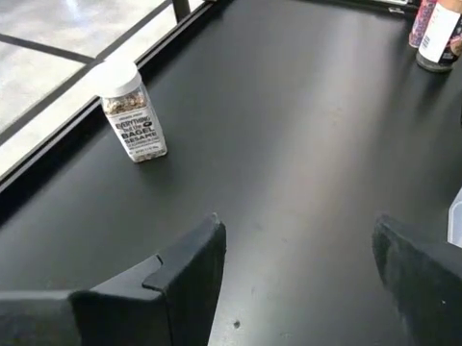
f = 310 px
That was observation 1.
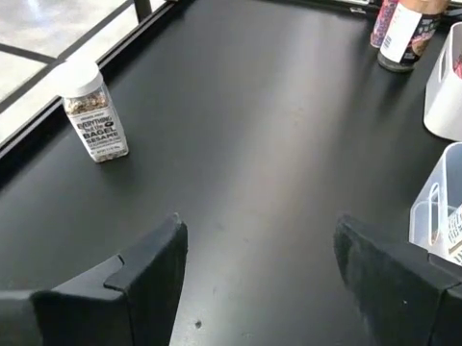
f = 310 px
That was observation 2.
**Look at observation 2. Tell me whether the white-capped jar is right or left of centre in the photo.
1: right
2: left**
2

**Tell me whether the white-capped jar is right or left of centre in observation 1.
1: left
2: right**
1

